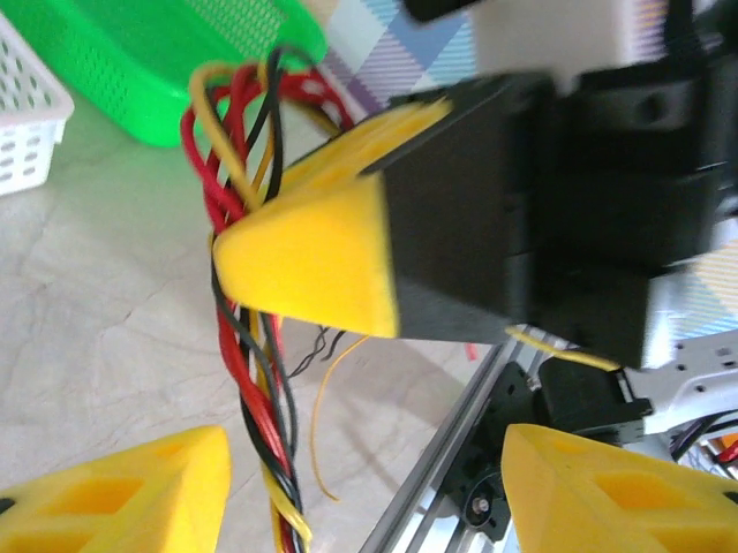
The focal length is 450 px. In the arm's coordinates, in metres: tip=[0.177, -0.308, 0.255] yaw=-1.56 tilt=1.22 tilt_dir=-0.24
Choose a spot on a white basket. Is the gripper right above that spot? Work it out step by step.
White basket: pixel (21, 98)
Going straight down, the gripper lands at: (289, 488)
Gap right in the picture ≈ -0.157 m
Gap up in the picture ≈ 0.258 m
Picture right, in the arm's axes = (cos(yaw), sin(yaw)) = (cos(-1.56), sin(-1.56)) = (0.011, -1.000)
Picture up, in the arm's axes = (-sin(yaw), cos(yaw)) = (1.000, 0.011)
Move = gap right × picture right + gap up × picture up = -0.157 × (0.011, -1.000) + 0.258 × (1.000, 0.011) = (0.256, 0.160) m
Target = tip + move = (0.177, -0.308) + (0.256, 0.160) = (0.433, -0.148) m
Distance to move = √(0.256² + 0.160²) = 0.302 m
Lined up (within 0.02 m)? 0.302 ≥ 0.02, so no
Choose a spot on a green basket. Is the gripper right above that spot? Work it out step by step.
Green basket: pixel (121, 60)
Going straight down, the gripper lands at: (289, 488)
Gap right in the picture ≈ -0.110 m
Gap up in the picture ≈ 0.283 m
Picture right, in the arm's axes = (cos(yaw), sin(yaw)) = (cos(-1.56), sin(-1.56)) = (0.011, -1.000)
Picture up, in the arm's axes = (-sin(yaw), cos(yaw)) = (1.000, 0.011)
Move = gap right × picture right + gap up × picture up = -0.110 × (0.011, -1.000) + 0.283 × (1.000, 0.011) = (0.282, 0.113) m
Target = tip + move = (0.177, -0.308) + (0.282, 0.113) = (0.459, -0.195) m
Distance to move = √(0.282² + 0.113²) = 0.304 m
Lined up (within 0.02 m)? 0.304 ≥ 0.02, so no
